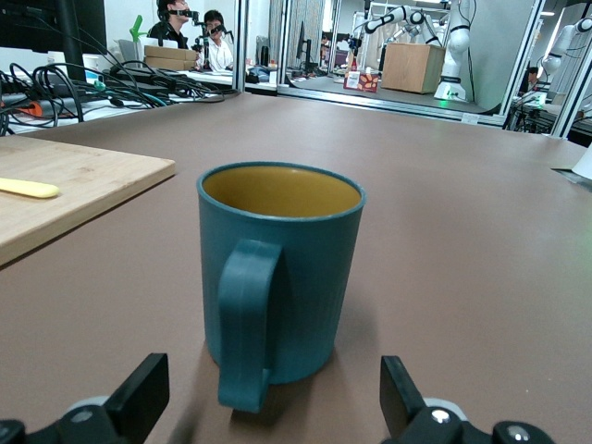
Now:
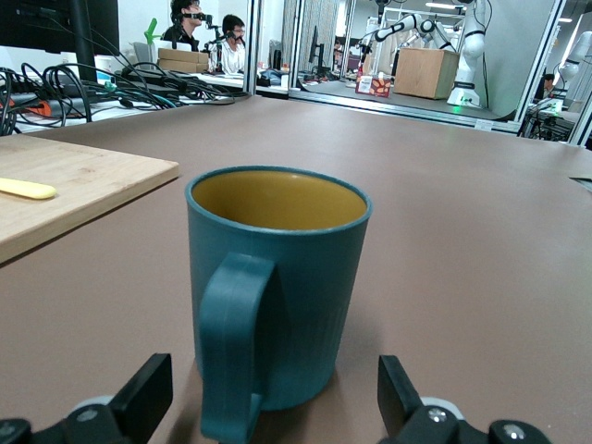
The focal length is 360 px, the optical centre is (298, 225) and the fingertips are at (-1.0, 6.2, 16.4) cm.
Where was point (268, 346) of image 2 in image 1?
[276, 324]
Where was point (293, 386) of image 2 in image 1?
[298, 361]
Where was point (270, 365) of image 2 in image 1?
[277, 341]
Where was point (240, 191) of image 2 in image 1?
[244, 184]
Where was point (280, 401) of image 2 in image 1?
[286, 375]
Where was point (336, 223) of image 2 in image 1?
[334, 211]
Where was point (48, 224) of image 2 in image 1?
[54, 222]
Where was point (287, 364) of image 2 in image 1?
[292, 341]
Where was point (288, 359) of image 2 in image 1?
[293, 336]
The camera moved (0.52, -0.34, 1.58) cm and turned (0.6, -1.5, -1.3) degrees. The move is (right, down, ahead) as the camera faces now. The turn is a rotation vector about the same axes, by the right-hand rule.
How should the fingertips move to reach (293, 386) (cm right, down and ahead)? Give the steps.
Same point in image 1: (298, 361)
Lens distortion: small
Corrected for the turn = (298, 361) rotated by (-0.6, 1.5, 1.3) degrees = (304, 365)
Shift in y = 365 - 386 = -21 px
Pixels from centre = 365 - 225 = 140 px
Depth = (focal length * move down - pixels from centre * move ahead) / shift = (360 * (-0.34) - 140 * 1.58) / (-21) = (-122.4 - 221.2) / (-21) = -343.6 / (-21) = 16.4 cm
Right of the camera = (x - centre x) * depth / focal length = (293 - 298) * 16.4 / 360 = -0.2 cm
Down from the camera = (y - centre y) * depth / focal length = (386 - 225) * 16.4 / 360 = 7.3 cm
From the fingertips = (right, down, depth) - fingertips = (-0.2, 7.3, 16.4) - (-1.0, 6.2, 16.4) = (0.8, 1.1, 0.0) cm
Between the fingers? maybe
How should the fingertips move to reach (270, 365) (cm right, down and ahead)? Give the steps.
Same point in image 1: (277, 341)
Lens distortion: small
Corrected for the turn = (277, 341) rotated by (-0.6, 1.5, 1.3) degrees = (284, 345)
Shift in y = 345 - 365 = -20 px
Pixels from centre = 345 - 225 = 120 px
Depth = (focal length * move down - pixels from centre * move ahead) / shift = (360 * (-0.34) - 120 * 1.58) / (-20) = (-122.4 - 189.6) / (-20) = -312 / (-20) = 15.6 cm
Right of the camera = (x - centre x) * depth / focal length = (270 - 298) * 15.6 / 360 = -1.2 cm
Down from the camera = (y - centre y) * depth / focal length = (365 - 225) * 15.6 / 360 = 6.1 cm
From the fingertips = (right, down, depth) - fingertips = (-1.2, 6.1, 15.6) - (-1.0, 6.2, 16.4) = (-0.2, -0.1, -0.8) cm
Between the fingers? yes
